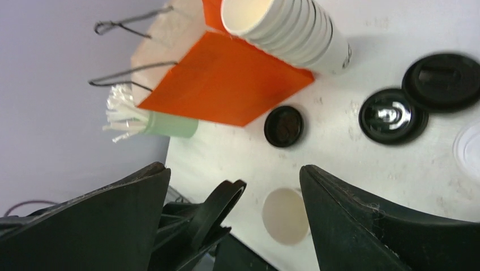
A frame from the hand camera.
1. If I wanted my jaws lined up with the black lid near 440,84, how far would I slide sideways, in m? No need to be exact.
0.26 m to the right
2. Teleop check — nudging the hand 0.3 m forward, would it still be short of the black lid near 440,84? Yes or no?
no
3. From the wrist camera view, is the cup near 284,213 on the gripper's left side? Yes or no?
no
4. How far ahead along the tool axis is the cup near 284,213 from the TCP, in m? No need to be exact.
around 0.08 m
